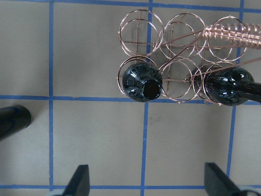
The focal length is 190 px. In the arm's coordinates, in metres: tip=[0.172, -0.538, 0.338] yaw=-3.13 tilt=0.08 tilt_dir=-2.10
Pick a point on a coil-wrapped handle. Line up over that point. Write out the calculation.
Coil-wrapped handle: at (232, 34)
Spot straight below the gripper: (131, 117)
Gap right in the picture ≈ 0.079 m
Gap up in the picture ≈ 0.114 m
Picture right, in the arm's axes = (cos(yaw), sin(yaw)) = (cos(-3.13), sin(-3.13)) = (-1.000, -0.012)
Picture up, in the arm's axes = (-sin(yaw), cos(yaw)) = (0.012, -1.000)
Move = gap right × picture right + gap up × picture up = 0.079 × (-1.000, -0.012) + 0.114 × (0.012, -1.000) = (-0.078, -0.115) m
New position = tip + move = (0.172, -0.538) + (-0.078, -0.115) = (0.094, -0.653) m
Distance to move = √((-0.078)² + (-0.115)²) = 0.139 m
Lined up to begin with (within 0.02 m)? 0.139 ≥ 0.02, so no
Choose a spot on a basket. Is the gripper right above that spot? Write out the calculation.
Basket: at (179, 49)
Spot straight below the gripper: (131, 117)
Gap right in the picture ≈ 0.125 m
Gap up in the picture ≈ 0.174 m
Picture right, in the arm's axes = (cos(yaw), sin(yaw)) = (cos(-3.13), sin(-3.13)) = (-1.000, -0.012)
Picture up, in the arm's axes = (-sin(yaw), cos(yaw)) = (0.012, -1.000)
Move = gap right × picture right + gap up × picture up = 0.125 × (-1.000, -0.012) + 0.174 × (0.012, -1.000) = (-0.123, -0.175) m
New position = tip + move = (0.172, -0.538) + (-0.123, -0.175) = (0.049, -0.713) m
Distance to move = √((-0.123)² + (-0.175)²) = 0.214 m
Lined up (within 0.02 m)? 0.214 ≥ 0.02, so no
